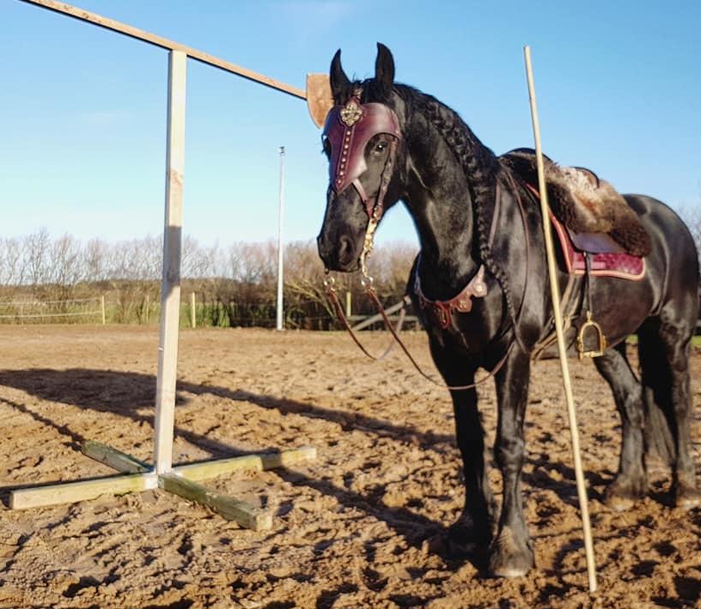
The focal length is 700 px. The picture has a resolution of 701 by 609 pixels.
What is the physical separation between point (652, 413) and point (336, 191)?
3.23 m

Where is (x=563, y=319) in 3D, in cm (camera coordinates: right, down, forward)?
(118, 8, 390)

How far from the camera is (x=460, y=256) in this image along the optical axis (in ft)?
11.4

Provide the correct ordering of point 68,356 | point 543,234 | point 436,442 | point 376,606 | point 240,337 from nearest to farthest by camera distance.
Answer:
point 376,606 < point 543,234 < point 436,442 < point 68,356 < point 240,337

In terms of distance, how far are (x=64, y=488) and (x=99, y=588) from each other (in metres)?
1.54

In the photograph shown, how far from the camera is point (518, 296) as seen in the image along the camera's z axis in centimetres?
353

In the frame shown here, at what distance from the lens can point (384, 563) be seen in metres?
3.67

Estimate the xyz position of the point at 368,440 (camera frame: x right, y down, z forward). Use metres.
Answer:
(0.17, 1.28, 6.63)

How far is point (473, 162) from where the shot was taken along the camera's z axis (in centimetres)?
347

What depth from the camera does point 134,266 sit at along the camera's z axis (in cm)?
3154

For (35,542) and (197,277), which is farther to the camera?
(197,277)

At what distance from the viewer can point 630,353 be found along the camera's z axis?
14.2 m

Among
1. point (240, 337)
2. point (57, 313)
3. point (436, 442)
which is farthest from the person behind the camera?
point (57, 313)

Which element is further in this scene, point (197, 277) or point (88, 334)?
point (197, 277)

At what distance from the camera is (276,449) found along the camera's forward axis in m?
6.32

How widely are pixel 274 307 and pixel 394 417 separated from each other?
21813mm

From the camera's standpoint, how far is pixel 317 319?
2743cm

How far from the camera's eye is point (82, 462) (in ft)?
18.4

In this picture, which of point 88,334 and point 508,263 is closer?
point 508,263

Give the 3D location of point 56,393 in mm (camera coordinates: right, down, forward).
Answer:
(-3783, 1148, 8883)

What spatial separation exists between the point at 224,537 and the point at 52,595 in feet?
3.65

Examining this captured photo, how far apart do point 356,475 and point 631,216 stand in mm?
2723

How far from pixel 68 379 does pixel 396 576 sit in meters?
7.96
